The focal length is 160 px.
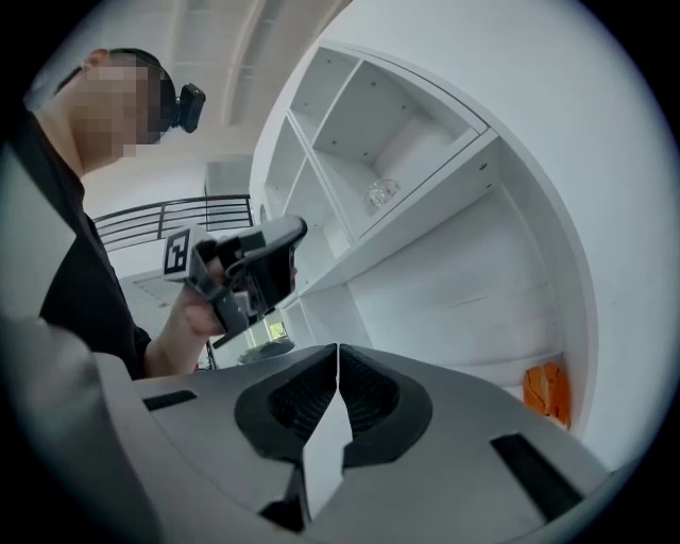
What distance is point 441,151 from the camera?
1.086 ft

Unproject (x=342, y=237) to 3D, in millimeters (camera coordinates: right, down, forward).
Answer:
(7, -148, 725)

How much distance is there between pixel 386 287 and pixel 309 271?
0.336 meters

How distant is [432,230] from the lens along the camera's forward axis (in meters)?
0.420

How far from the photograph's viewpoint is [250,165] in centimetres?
321.4

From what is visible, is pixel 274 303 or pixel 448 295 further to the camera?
pixel 448 295

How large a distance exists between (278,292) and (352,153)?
474 mm

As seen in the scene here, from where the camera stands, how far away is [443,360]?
0.435 metres

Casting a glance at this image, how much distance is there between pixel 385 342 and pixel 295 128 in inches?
34.75

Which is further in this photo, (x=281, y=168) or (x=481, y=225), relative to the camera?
(x=281, y=168)

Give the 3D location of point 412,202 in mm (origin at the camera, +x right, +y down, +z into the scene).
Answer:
(104, -98, 213)

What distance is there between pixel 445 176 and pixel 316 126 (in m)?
0.495

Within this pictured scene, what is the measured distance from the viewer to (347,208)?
342mm

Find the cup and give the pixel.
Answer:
(381, 193)

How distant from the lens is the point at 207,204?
7.341 feet

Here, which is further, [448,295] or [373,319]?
[373,319]

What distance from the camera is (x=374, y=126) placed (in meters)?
0.366

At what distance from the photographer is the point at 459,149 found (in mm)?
143
